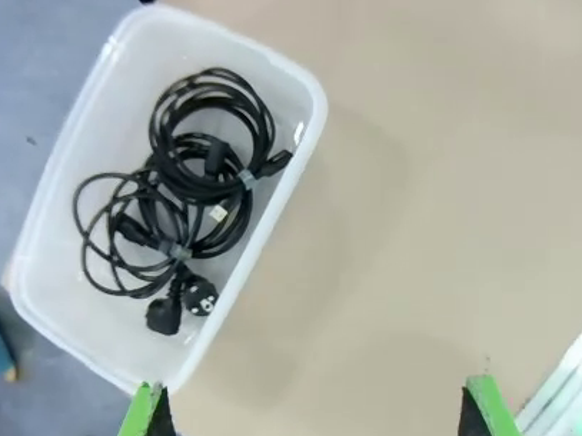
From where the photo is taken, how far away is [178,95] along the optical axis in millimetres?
498

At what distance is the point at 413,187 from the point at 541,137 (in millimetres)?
148

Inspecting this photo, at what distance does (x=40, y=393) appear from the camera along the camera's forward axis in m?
1.65

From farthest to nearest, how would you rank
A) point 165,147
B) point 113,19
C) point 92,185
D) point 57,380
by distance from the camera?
point 57,380, point 113,19, point 92,185, point 165,147

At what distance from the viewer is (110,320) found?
1.765 ft

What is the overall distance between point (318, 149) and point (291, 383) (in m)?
0.26

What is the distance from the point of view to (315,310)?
0.54 m

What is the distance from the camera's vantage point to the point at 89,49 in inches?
60.30

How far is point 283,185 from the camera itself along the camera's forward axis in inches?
16.94

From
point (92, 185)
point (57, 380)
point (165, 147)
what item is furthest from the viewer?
point (57, 380)

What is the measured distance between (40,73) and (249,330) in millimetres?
1428

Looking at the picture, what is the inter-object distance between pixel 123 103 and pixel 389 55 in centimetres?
27.6

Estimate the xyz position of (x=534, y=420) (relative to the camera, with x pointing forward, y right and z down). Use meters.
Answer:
(0.650, 0.350, 0.289)

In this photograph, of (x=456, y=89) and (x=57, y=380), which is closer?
(x=456, y=89)

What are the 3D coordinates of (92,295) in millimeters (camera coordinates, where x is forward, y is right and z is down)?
(553, -225, 84)

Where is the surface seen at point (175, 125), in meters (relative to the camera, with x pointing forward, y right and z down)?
(0.514, -0.118, -0.095)

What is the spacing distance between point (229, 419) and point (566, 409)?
0.48 metres

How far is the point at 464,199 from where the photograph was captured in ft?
1.68

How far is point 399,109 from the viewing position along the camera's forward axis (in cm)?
51.8

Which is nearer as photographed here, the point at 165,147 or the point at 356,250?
the point at 165,147

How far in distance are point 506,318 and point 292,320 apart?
0.756ft

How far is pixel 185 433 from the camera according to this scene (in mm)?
573
